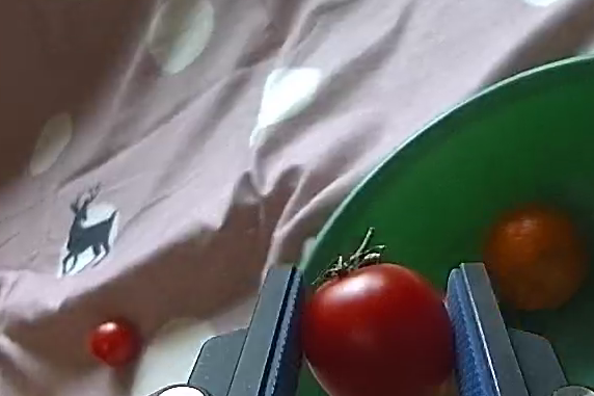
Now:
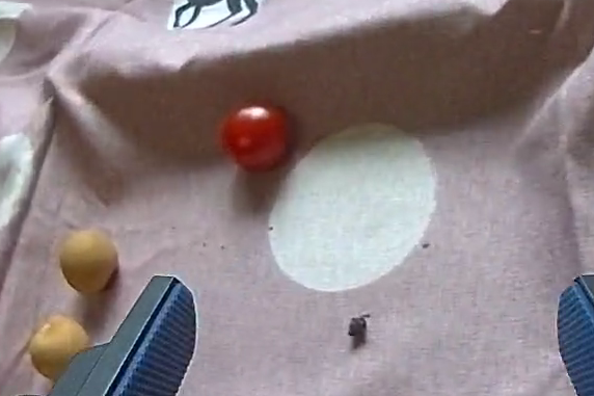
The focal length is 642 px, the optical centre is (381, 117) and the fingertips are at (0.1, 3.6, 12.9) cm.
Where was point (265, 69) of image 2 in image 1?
[107, 296]
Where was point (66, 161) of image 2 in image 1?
[11, 386]
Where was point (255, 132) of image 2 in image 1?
[110, 340]
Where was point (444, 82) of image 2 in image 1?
[210, 279]
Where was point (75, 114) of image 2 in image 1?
[6, 353]
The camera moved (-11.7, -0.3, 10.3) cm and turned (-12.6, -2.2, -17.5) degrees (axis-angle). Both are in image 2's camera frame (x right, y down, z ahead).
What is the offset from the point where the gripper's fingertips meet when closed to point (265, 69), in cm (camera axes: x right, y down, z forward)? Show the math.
In image 1: (107, 296)
Lens distortion: too large to triangulate
Depth by eye ≈ 26.4 cm
Right of the camera = (x - centre x) * depth / focal length = (265 - 381) * 26.4 / 642 = -4.8 cm
Down from the camera = (y - centre y) * depth / focal length = (69 - 117) * 26.4 / 642 = -2.0 cm
From the fingertips = (right, down, depth) - fingertips = (-4.8, -2.0, 26.4) - (0.1, 3.6, 12.9) = (-4.9, -5.6, 13.5) cm
If I closed now, would that point be between the fingertips? no
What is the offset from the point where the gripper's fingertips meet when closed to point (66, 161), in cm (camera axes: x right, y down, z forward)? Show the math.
In image 1: (11, 386)
Lens distortion: too large to triangulate
Depth by eye ≈ 28.5 cm
Right of the camera ≈ -15.3 cm
Down from the camera ≈ 2.2 cm
From the fingertips = (right, down, depth) - fingertips = (-15.3, 2.2, 28.5) - (0.1, 3.6, 12.9) = (-15.4, -1.4, 15.6) cm
If I closed now, would that point be between the fingertips? no
